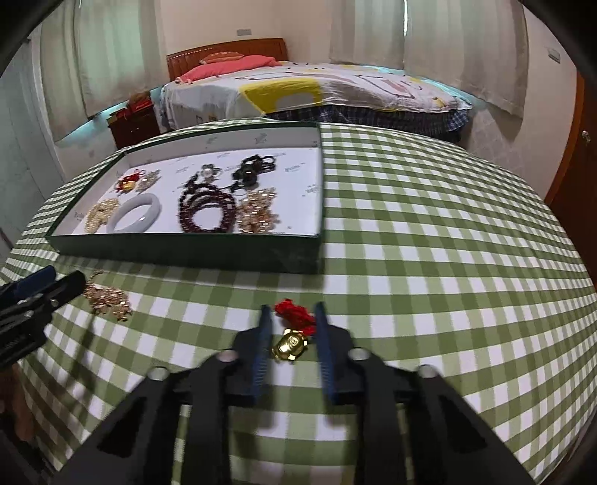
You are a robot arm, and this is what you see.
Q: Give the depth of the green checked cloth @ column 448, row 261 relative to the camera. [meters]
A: 0.148
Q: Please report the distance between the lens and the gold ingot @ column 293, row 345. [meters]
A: 0.115
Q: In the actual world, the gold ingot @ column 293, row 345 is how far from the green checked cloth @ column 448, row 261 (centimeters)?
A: 13.3
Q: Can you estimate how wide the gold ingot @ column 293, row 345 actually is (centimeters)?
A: 1.4
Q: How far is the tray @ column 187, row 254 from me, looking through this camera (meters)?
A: 0.144
